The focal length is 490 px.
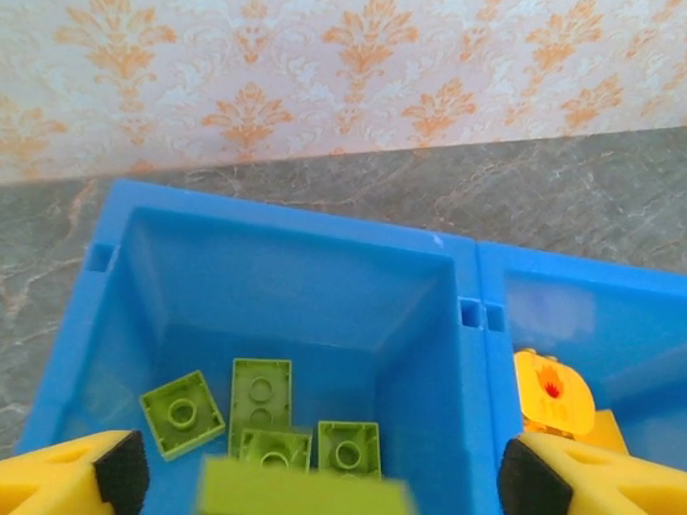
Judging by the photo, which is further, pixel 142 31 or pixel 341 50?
pixel 341 50

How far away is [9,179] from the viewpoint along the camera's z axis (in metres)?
0.302

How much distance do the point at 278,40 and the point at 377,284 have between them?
0.519 feet

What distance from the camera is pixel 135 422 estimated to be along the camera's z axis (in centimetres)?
23.3

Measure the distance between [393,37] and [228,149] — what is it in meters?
0.132

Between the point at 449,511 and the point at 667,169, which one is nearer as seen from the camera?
the point at 449,511

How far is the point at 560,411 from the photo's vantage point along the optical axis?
0.261 meters

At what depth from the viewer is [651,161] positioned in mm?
455

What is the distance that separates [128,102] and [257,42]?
84mm

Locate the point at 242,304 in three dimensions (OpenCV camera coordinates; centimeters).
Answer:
(-5.2, 2.4, 24.8)

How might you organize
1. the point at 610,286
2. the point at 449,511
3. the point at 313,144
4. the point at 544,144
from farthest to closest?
the point at 544,144
the point at 313,144
the point at 610,286
the point at 449,511

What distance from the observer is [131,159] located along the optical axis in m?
0.324

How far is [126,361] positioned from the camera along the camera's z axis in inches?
8.15

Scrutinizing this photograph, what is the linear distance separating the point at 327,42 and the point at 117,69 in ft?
0.397

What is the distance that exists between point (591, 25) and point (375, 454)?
315 millimetres

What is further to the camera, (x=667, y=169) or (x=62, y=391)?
(x=667, y=169)

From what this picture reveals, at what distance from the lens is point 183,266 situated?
22.0 cm

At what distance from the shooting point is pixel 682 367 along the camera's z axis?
10.48 inches

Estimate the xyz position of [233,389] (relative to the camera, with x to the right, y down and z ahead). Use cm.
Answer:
(-5.8, 6.9, 25.1)

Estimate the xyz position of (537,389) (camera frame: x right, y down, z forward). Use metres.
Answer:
(0.102, 0.070, 0.260)

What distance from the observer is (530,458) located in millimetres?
83

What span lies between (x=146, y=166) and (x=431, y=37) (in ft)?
0.674

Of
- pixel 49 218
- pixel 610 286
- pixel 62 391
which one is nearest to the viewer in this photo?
pixel 62 391
